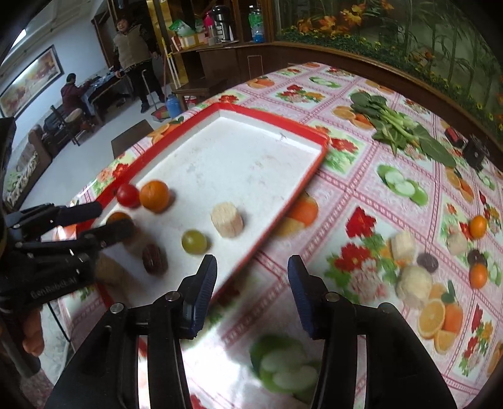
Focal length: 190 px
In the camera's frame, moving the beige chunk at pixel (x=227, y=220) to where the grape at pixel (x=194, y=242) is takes 3cm left, 2cm down and 0cm back.
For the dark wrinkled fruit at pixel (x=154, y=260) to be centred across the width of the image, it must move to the right.
